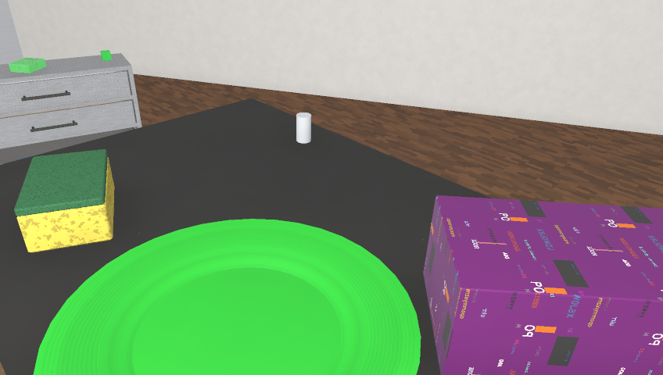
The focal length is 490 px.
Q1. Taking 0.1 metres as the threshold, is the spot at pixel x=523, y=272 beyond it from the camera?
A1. Yes

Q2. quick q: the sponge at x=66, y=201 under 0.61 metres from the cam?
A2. Yes

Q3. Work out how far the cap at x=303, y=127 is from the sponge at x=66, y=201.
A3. 0.257 metres

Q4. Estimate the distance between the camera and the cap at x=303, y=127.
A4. 0.537 metres

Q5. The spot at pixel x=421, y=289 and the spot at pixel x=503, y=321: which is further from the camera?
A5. The spot at pixel x=421, y=289

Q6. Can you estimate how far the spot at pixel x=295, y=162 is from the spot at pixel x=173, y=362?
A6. 0.268 metres

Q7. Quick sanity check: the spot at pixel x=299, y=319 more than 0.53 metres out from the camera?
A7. No

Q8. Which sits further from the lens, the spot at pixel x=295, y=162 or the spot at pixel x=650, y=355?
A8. The spot at pixel x=295, y=162

